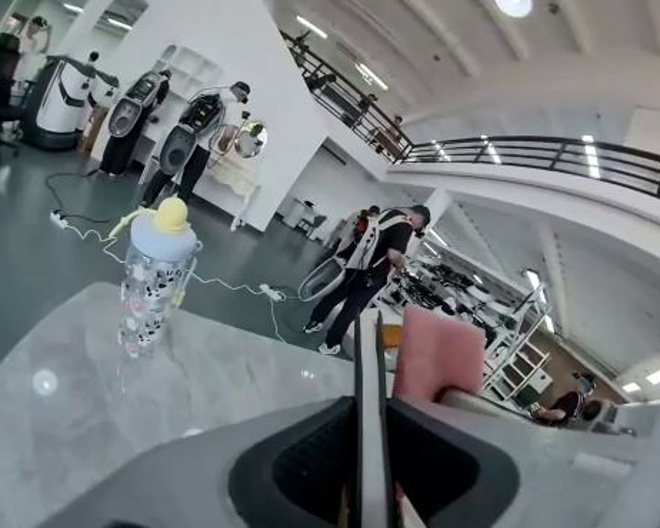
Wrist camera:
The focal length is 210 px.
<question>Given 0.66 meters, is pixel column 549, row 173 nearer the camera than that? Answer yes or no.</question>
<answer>no</answer>
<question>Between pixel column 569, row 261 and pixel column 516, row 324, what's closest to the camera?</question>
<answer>pixel column 516, row 324</answer>
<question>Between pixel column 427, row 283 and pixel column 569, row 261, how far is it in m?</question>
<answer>2.22 meters</answer>
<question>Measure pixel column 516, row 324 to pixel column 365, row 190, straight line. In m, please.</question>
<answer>5.19 meters</answer>
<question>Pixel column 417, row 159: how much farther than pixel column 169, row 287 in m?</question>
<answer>4.38 meters</answer>
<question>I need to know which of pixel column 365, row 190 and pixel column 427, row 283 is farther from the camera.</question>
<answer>pixel column 365, row 190</answer>
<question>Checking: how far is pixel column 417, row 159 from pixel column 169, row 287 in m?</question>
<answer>5.53 meters</answer>
